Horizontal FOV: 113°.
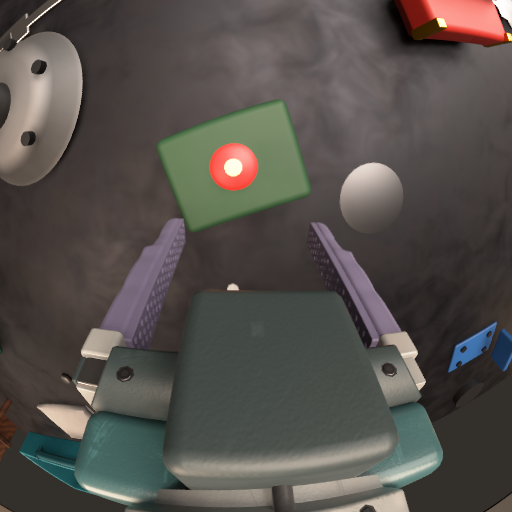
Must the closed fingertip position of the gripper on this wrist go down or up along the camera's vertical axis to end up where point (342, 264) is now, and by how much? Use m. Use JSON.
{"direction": "down", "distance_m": 0.020}

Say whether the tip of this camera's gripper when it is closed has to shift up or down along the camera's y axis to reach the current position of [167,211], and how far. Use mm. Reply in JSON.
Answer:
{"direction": "up", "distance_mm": 33}

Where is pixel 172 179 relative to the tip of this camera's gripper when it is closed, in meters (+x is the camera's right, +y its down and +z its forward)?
(-0.073, -0.056, 0.062)

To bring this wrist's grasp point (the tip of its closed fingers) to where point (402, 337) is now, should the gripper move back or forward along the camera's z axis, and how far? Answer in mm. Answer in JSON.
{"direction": "back", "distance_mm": 89}

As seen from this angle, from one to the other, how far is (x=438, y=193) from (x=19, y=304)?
680mm

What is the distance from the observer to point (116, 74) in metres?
0.207

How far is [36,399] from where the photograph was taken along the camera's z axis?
1.480 feet

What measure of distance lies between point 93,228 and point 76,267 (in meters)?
0.070

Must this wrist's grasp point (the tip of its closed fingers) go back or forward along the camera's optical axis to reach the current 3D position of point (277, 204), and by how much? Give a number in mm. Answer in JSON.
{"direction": "forward", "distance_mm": 78}

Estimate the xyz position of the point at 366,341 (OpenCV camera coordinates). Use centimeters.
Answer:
(4.0, 3.1, 8.6)

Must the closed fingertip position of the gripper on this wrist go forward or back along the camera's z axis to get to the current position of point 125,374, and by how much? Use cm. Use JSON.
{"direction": "back", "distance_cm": 11.5}

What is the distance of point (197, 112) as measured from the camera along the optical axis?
0.765 ft

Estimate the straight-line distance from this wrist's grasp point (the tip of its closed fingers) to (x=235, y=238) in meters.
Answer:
0.124

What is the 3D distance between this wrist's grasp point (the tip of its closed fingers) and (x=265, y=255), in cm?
13.4

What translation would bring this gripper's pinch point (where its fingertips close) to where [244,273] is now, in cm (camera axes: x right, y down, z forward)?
(-0.8, 3.7, 14.1)

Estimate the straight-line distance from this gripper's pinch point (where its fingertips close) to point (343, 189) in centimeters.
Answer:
15.6

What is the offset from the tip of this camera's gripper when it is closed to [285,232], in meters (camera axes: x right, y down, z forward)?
(0.039, -0.011, 0.122)

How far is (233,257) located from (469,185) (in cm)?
34.0

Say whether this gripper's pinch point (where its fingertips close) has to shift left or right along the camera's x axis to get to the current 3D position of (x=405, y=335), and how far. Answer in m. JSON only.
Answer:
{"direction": "right", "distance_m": 0.059}

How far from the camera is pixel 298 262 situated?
306 millimetres
